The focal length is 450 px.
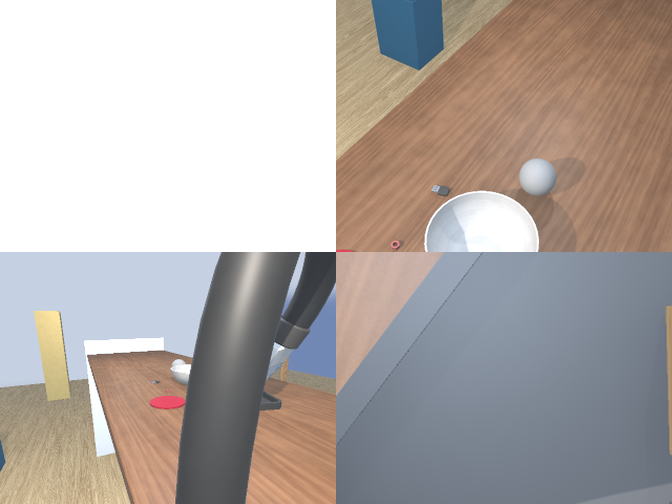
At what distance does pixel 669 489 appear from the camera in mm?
143

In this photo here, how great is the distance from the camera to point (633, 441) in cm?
14.0

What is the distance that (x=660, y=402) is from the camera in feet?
0.463

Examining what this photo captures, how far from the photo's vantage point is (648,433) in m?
0.141
